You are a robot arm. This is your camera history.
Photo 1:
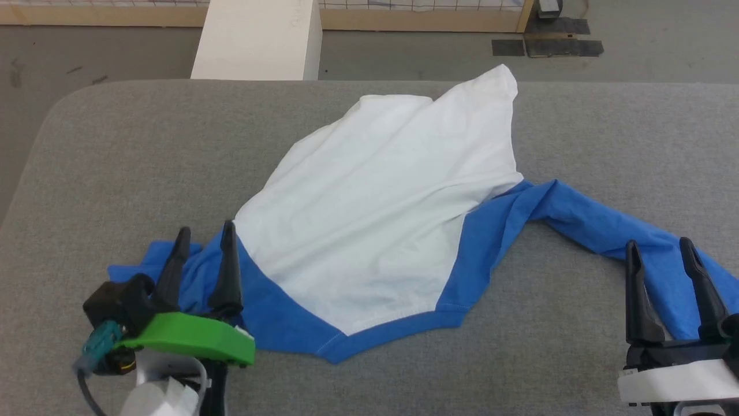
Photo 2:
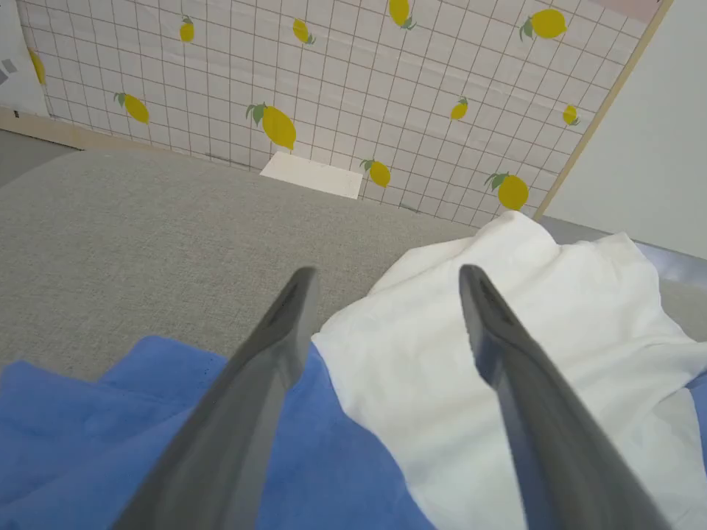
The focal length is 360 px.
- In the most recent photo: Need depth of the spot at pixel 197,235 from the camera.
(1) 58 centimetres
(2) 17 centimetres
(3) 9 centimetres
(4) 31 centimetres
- 4
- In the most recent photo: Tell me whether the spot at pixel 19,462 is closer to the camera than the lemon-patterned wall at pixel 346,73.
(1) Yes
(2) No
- 1
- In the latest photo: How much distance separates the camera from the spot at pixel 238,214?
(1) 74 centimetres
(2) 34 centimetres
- 2
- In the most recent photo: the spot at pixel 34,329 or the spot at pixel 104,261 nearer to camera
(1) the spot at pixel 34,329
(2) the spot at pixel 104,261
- 1
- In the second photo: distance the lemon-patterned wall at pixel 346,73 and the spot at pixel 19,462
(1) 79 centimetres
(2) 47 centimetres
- 1
